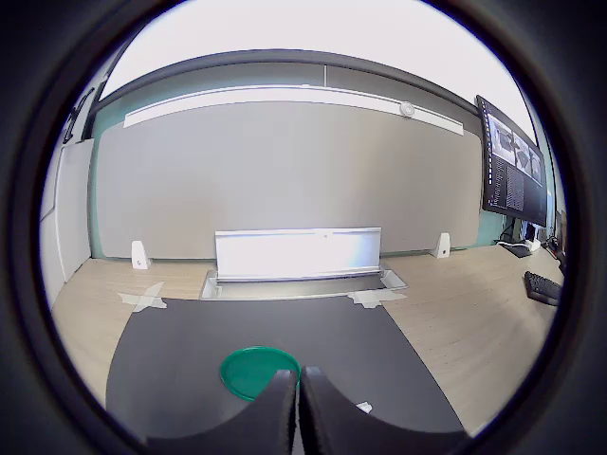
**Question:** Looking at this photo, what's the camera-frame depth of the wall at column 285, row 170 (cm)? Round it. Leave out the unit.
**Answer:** 47

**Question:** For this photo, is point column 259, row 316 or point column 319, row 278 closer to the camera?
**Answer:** point column 259, row 316

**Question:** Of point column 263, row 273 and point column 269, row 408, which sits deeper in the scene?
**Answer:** point column 263, row 273

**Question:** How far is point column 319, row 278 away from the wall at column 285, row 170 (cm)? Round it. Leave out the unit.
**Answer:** 21

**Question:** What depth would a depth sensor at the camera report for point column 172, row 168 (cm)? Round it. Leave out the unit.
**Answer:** 43

